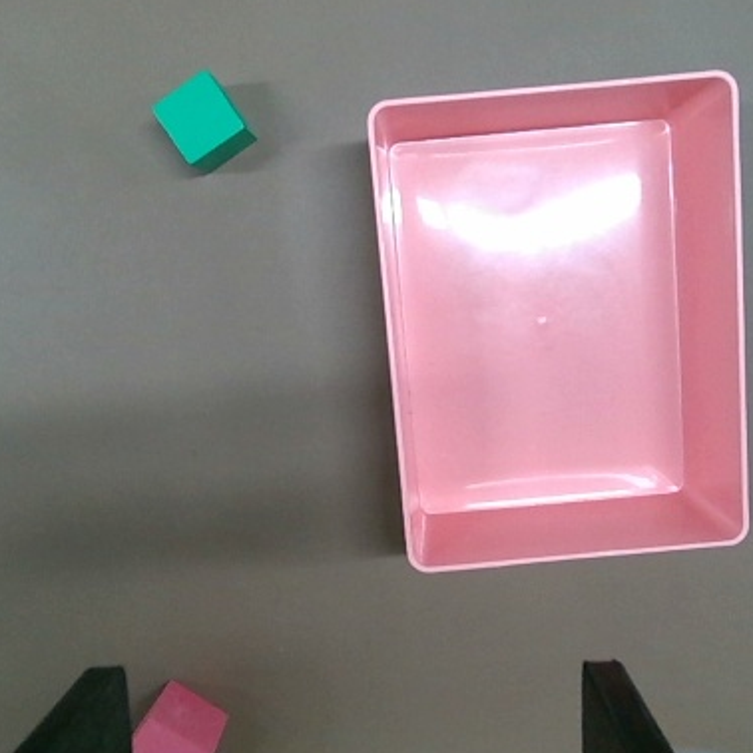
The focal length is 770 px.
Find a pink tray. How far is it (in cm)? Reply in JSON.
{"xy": [558, 222], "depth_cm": 59.9}
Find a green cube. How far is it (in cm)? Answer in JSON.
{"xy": [200, 120], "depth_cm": 54.4}
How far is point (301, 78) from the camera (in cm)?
58.5
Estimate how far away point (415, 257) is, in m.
0.605
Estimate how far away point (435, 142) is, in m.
0.589
